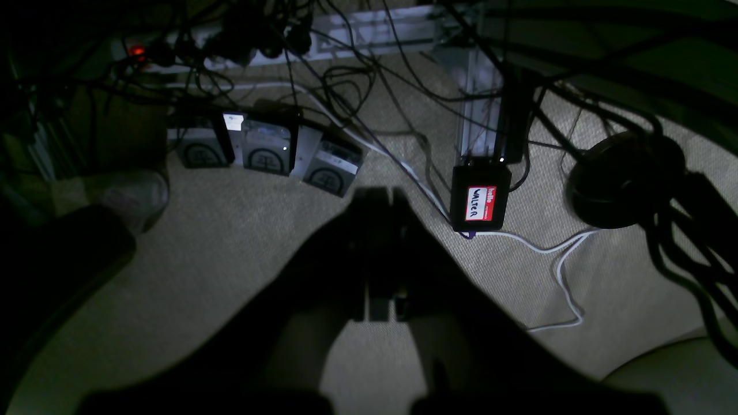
Camera-to-point 707,165 range? [inches]
24 in
How far is point 147,32 from point 399,365? [inches]
35 in
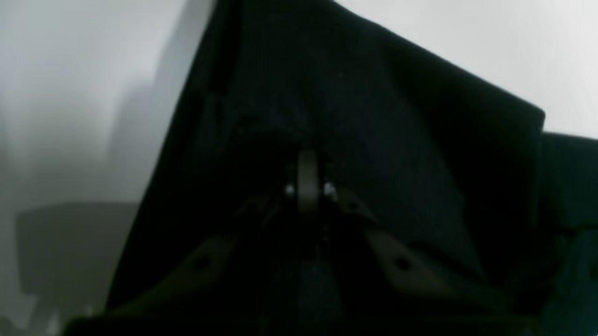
Camera-to-point 301,195 range? [inches]
4 in
How far is point 16,22 from point 220,243? [inches]
5 in
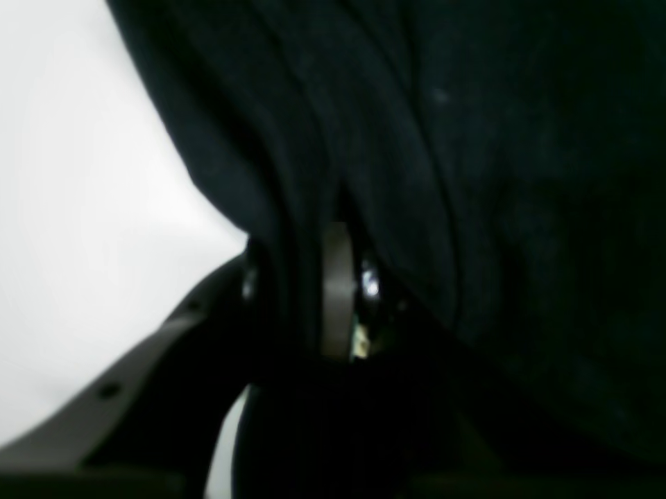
Camera-to-point 79,371 range? [inches]
8 in
How far is point 79,371 from point 223,235? [inches]
5 in
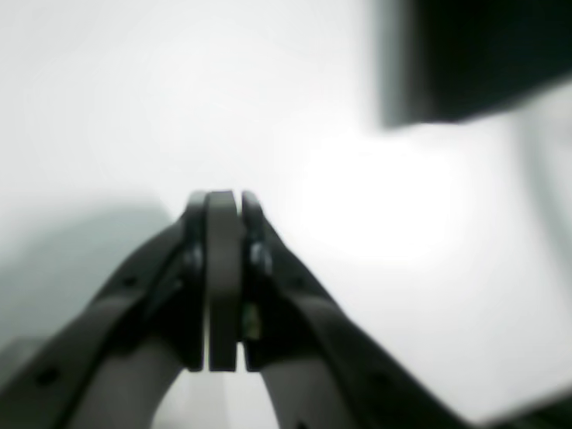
Camera-to-point 50,223 range? [inches]
5 in
How far is point 90,361 from point 50,223? [inches]
3 in
